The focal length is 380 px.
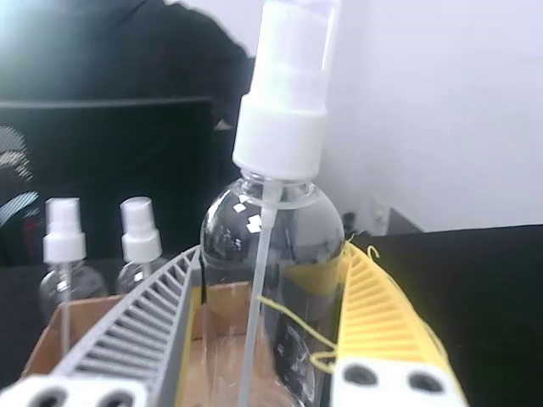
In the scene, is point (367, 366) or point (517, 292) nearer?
point (367, 366)

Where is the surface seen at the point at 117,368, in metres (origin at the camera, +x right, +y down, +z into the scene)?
(-0.029, 0.035, 0.078)

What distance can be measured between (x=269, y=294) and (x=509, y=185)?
3.379 ft

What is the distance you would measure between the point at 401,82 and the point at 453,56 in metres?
0.238

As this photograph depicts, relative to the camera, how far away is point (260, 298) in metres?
0.104

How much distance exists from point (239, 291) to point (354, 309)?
0.100 ft

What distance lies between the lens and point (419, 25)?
1.146m

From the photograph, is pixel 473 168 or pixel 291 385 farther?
pixel 473 168

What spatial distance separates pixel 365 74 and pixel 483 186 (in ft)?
2.143

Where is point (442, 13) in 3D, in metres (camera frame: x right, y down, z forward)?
(0.493, -0.502, 1.053)

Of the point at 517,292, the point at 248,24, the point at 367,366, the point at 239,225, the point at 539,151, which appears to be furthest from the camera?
the point at 248,24

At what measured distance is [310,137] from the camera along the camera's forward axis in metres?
0.096

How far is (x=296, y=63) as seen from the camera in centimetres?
9.1

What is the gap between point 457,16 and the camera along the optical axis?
3.286 feet

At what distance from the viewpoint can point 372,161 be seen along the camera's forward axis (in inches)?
60.21

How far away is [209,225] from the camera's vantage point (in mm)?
113

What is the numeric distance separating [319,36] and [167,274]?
0.074 m

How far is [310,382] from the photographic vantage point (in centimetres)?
11.6

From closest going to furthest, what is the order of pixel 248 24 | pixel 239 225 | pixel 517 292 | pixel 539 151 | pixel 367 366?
1. pixel 367 366
2. pixel 239 225
3. pixel 517 292
4. pixel 539 151
5. pixel 248 24

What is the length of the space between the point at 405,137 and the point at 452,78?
27.8 cm

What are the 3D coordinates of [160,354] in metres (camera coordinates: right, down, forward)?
(-0.022, 0.034, 0.083)

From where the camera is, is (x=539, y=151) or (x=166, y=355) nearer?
(x=166, y=355)

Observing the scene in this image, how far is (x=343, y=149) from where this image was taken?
1.708 metres
